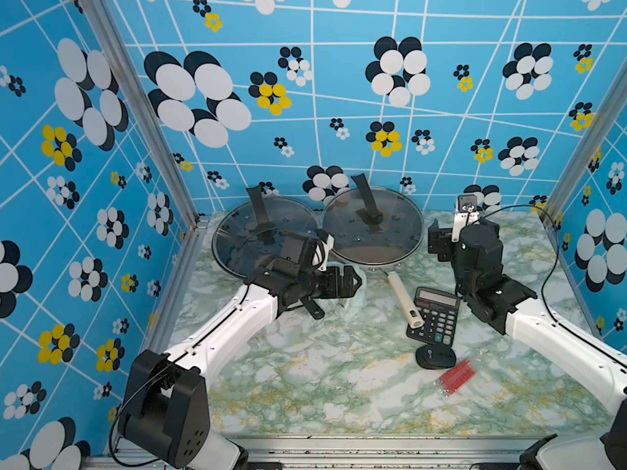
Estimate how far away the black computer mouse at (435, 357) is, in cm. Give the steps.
Edge pixels: (414, 357), (456, 357)
Actual size ≈ 10.4 cm
Size in pixels = 456 - 414 = 42 px
Focal length ≈ 370 px
Distance from the camera = focal length · actual size / size in pixels = 370 · 10.4 / 42 = 91.6 cm
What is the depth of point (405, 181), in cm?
116.8
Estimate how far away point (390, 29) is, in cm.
83.8
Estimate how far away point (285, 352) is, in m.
0.941
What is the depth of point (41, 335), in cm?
67.1
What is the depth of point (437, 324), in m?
0.959
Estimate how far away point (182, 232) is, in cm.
123.2
